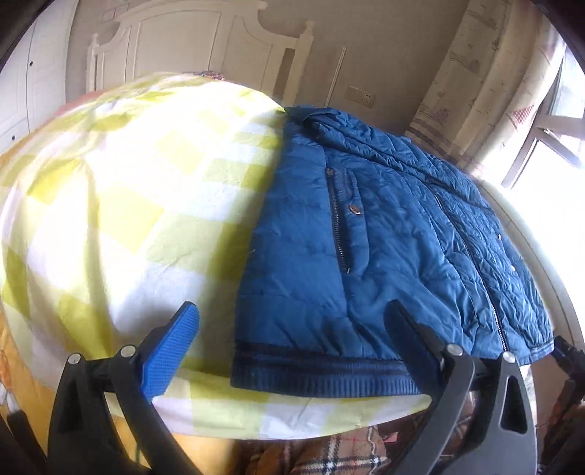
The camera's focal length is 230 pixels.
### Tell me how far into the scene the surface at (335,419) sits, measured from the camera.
Roughly 155mm.

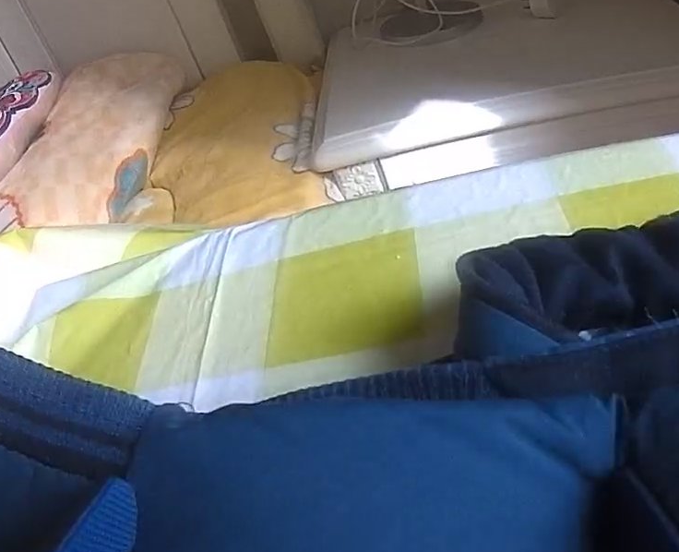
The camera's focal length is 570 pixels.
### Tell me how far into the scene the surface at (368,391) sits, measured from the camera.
Roughly 122mm.

